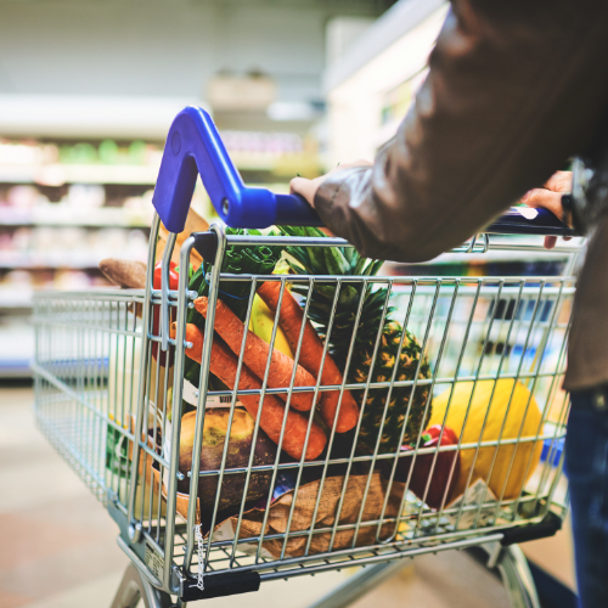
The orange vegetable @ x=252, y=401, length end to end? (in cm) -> 22.3 cm
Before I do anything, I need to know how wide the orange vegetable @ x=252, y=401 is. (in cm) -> 3.7 cm
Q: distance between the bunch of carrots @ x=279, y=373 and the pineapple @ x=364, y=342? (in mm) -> 124 mm
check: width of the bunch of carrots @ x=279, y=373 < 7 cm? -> no
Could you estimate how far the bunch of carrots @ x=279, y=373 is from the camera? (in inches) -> 39.0 in
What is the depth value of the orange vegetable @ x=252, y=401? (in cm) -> 99.6 cm
